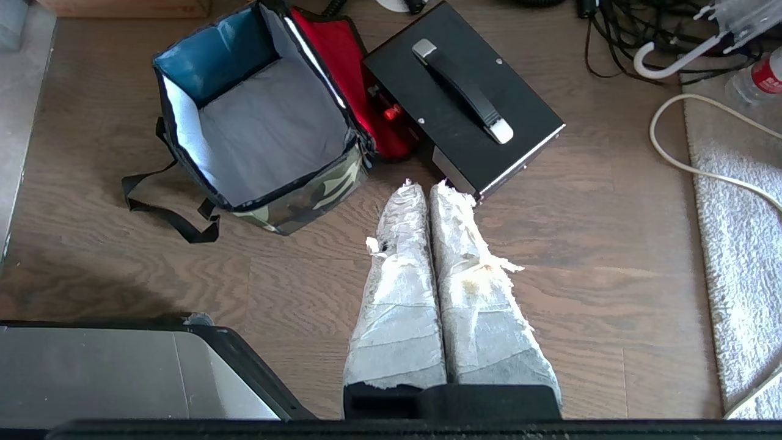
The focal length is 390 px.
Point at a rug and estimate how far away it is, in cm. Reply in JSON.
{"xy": [734, 151], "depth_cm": 68.0}
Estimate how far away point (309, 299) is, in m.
0.66
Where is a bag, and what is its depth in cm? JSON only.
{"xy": [272, 132], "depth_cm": 71.3}
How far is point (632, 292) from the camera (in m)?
0.65
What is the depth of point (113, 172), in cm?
71.2
